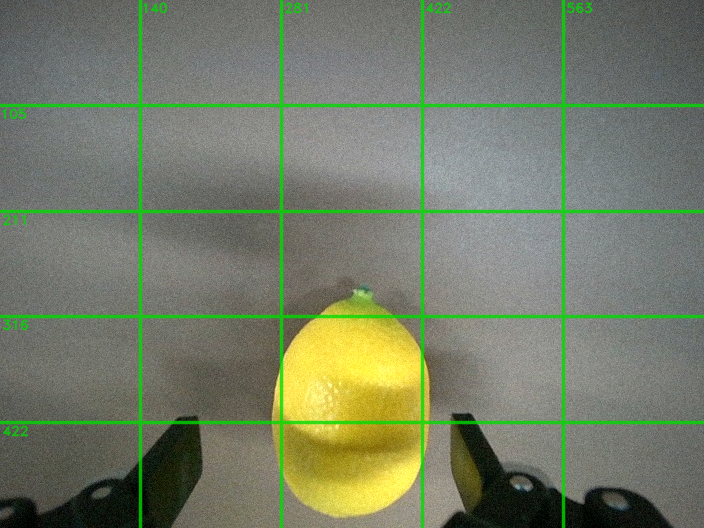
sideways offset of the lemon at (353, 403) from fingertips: 1.0cm right
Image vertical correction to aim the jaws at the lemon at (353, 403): Up
